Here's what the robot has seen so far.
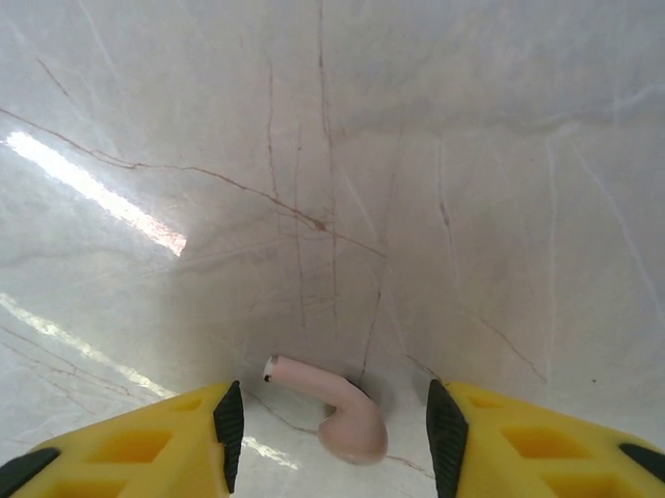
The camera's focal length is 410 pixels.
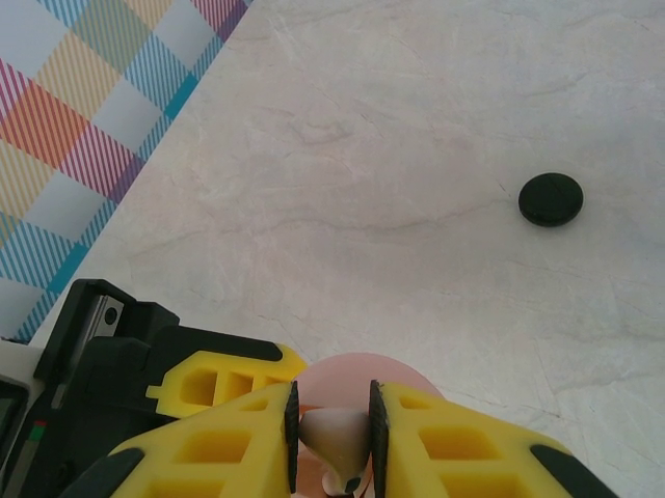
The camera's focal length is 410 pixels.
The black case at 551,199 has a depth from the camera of 34.5 centimetres.
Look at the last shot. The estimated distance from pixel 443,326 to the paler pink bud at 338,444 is 29.3 centimetres.
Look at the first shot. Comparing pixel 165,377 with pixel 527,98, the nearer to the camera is pixel 527,98.
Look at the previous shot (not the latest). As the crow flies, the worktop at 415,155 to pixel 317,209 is 2.0 centimetres.
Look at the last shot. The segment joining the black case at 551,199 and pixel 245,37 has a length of 54.3 centimetres.
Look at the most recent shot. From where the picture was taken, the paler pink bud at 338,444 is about 8.5 centimetres away.
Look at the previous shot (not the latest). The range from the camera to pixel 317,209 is 7.7 centimetres.
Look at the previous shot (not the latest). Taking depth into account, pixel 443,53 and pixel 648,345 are 7.5 centimetres apart.
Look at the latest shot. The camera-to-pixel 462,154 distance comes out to 41.6 centimetres.
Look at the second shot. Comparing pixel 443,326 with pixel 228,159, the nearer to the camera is pixel 443,326.
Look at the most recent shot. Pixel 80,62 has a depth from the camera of 57.6 centimetres.
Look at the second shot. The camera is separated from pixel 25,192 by 57.5 centimetres.
